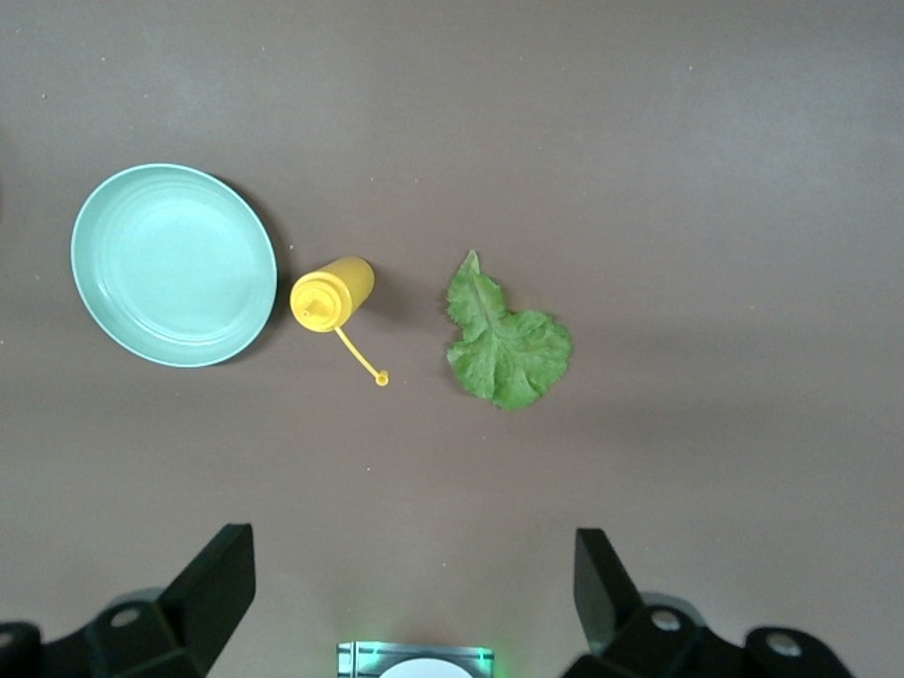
[request] A list of the two items meant to run from right to left was accidentally written left to right. Which item heads that mistaken list, the yellow squeeze bottle at (325, 297) or the green lettuce leaf?
[reply] The yellow squeeze bottle
[request] Suppose a toss meant for the yellow squeeze bottle at (325, 297) hit the green lettuce leaf instead. Did it go wide to the right or left of the target, as seen by the camera?
[reply] Right
